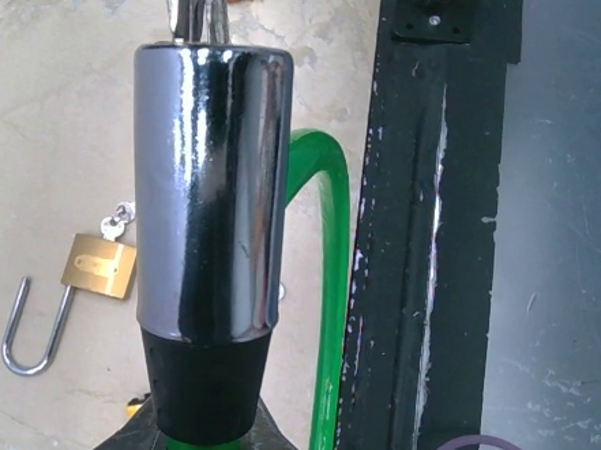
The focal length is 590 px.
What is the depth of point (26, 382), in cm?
48.3
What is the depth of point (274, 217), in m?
0.083
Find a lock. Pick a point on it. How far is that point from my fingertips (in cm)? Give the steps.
Where the fingertips would meet: at (210, 396), depth ≈ 14.8 cm
Lock: at (102, 259), depth ≈ 48.5 cm
Forward = object depth − fingertip depth = 48.5 − 14.8 = 33.7 cm
Right of the fingertips ≈ -10.7 cm
Down from the fingertips ≈ -5.7 cm
Total distance = √(forward² + right² + down²) = √(33.7² + (-10.7)² + (-5.7)²) = 35.8 cm
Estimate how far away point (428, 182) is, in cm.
49.2
